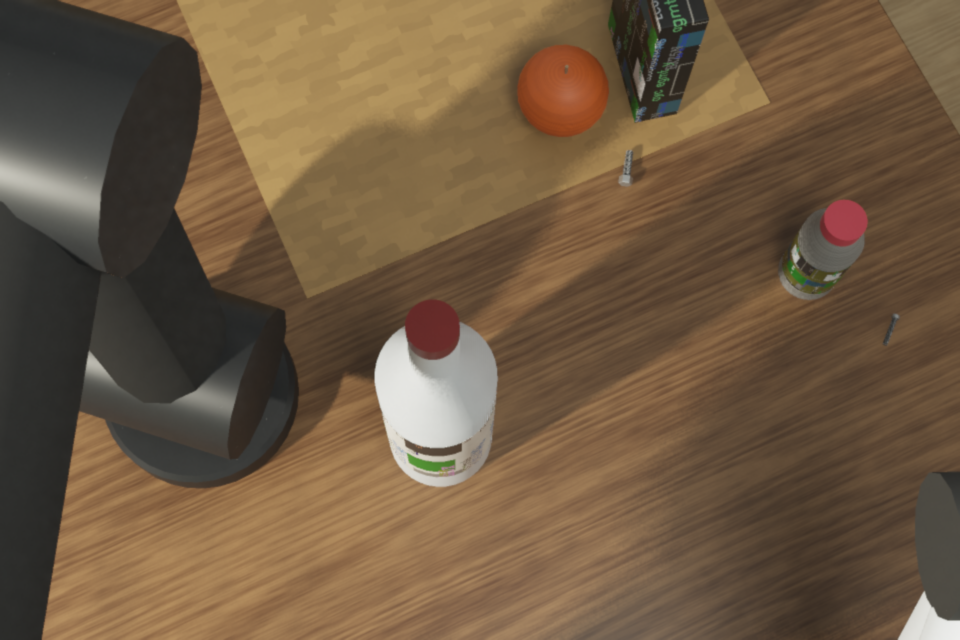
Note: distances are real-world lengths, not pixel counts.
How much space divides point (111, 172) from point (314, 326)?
20.58 inches

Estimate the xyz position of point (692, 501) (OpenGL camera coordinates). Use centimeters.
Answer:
(15.6, -13.4, -106.5)

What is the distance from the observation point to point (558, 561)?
41.41 inches

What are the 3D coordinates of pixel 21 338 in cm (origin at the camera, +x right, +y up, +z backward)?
(-18.9, -0.8, -59.7)

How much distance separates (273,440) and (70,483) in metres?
0.158

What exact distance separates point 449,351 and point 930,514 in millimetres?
265

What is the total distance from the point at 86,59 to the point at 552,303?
57.3 cm

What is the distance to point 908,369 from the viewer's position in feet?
3.591

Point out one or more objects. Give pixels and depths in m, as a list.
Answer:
- bolt (627, 170): 1.128 m

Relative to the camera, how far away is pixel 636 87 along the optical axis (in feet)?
3.646

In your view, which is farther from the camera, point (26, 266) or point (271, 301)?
point (271, 301)

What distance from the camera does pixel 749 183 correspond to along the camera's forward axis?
1.135 meters

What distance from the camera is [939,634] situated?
0.682 meters

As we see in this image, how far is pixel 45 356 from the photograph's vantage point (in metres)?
0.605

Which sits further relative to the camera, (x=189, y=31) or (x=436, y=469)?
(x=189, y=31)

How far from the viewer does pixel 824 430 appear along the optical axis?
1081 mm

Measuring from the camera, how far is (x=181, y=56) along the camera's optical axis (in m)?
0.621

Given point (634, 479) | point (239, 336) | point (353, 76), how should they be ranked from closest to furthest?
point (239, 336)
point (634, 479)
point (353, 76)
